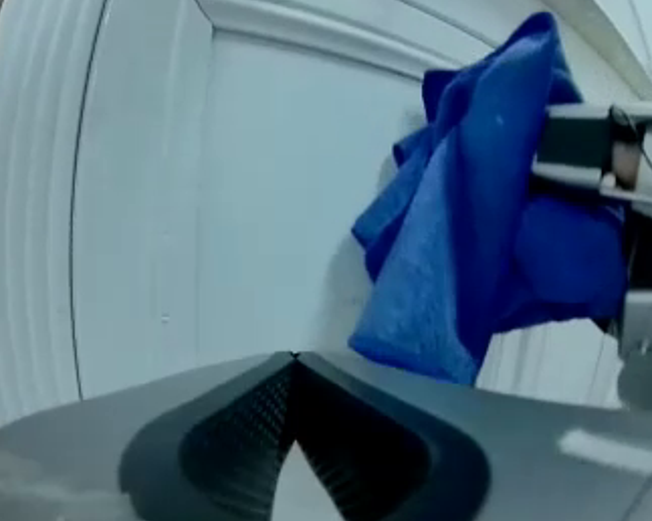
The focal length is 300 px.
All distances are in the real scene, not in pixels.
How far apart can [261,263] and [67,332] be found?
0.287ft

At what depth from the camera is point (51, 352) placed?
96 mm

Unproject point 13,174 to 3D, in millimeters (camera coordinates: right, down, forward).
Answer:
(-118, -27, 77)

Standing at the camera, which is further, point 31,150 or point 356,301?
point 356,301

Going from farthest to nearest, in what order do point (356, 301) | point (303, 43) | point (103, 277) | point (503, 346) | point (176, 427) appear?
point (503, 346)
point (356, 301)
point (303, 43)
point (103, 277)
point (176, 427)

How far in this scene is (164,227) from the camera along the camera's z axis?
0.360ft

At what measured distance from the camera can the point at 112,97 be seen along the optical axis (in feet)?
0.293

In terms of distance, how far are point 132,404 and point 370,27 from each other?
193mm

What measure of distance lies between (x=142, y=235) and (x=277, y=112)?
0.080 m

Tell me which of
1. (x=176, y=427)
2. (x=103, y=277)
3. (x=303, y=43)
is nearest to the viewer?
(x=176, y=427)

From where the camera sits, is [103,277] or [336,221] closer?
[103,277]

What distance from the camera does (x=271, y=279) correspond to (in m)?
0.139

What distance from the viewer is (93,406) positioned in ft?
0.207

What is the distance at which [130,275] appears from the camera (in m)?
0.106

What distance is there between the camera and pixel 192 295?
0.121m

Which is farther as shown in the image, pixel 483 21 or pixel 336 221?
pixel 483 21

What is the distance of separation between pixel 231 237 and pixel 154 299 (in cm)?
4.1

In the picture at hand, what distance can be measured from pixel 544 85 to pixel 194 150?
144 mm

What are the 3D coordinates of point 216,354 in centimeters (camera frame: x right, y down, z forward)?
(-4.8, 4.4, 13.3)

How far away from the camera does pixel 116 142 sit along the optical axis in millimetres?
94

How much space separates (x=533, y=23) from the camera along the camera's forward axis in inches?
3.85

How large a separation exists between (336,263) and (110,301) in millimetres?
103

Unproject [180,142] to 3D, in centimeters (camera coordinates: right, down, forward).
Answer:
(-5.8, -4.6, 10.7)
